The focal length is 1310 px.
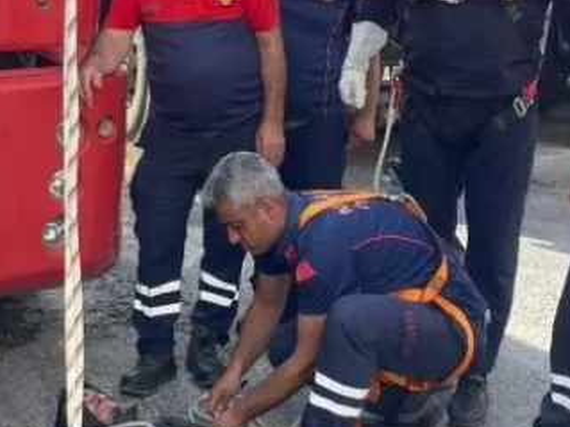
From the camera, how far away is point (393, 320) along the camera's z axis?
12.3ft

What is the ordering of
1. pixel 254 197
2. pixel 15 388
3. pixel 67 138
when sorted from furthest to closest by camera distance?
1. pixel 15 388
2. pixel 254 197
3. pixel 67 138

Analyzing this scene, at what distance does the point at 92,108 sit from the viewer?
420 cm

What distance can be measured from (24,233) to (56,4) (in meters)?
0.72

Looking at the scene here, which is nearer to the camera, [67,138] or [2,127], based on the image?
[67,138]

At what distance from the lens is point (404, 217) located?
3917mm

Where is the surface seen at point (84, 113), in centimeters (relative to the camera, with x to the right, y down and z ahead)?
(-64, -32, 417)

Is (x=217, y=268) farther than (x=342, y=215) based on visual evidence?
Yes

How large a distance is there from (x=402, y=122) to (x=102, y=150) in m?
1.02

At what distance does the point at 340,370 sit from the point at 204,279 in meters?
1.08

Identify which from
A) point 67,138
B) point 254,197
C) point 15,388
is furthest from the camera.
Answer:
point 15,388

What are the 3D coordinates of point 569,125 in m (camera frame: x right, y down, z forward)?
(2.06, -0.64, 9.61)

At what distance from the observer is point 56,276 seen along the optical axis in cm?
422

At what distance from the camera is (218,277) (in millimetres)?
4633

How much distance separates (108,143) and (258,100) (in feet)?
1.78

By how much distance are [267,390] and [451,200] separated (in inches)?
40.1

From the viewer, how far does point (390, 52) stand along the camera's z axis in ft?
23.1

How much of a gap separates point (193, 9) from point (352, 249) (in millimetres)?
1054

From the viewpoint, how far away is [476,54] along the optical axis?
13.6 ft

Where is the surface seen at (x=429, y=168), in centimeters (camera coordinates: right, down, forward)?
(48, -15, 436)

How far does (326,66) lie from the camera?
187 inches

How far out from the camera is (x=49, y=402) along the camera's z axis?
14.3 feet
